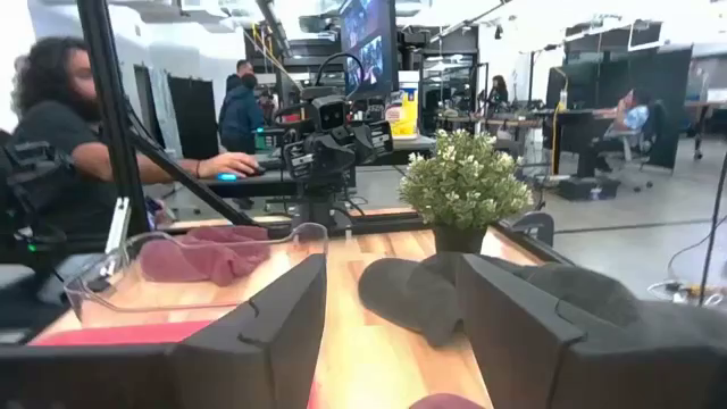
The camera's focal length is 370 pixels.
* **camera depth of the spot at pixel (76, 141):** 93 centimetres
* **farther target (the spot at pixel (122, 289), the spot at pixel (280, 256)):** The spot at pixel (280, 256)
* **the spot at pixel (663, 114) distance to camera:** 442 centimetres
* **camera depth of the spot at pixel (529, 200):** 52 centimetres
* **range to the spot at pixel (494, 73):** 539 centimetres
* **real distance the spot at pixel (567, 30) to the spot at pixel (529, 200):** 546 centimetres
